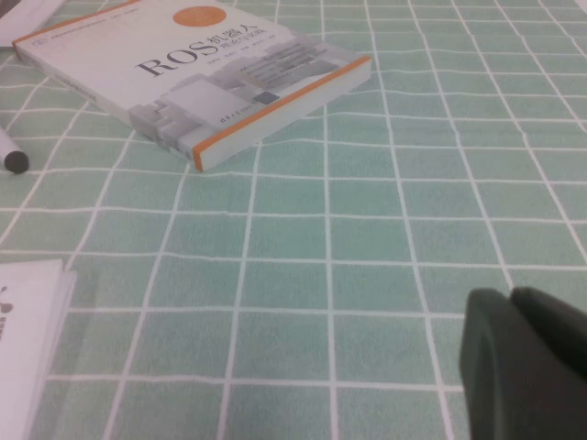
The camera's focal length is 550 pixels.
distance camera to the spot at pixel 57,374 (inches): 9.7
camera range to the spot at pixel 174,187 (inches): 13.9
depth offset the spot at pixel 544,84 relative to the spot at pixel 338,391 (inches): 8.5
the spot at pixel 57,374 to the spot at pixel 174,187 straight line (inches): 5.6
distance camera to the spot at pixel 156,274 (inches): 11.6
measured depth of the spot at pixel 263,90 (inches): 16.2
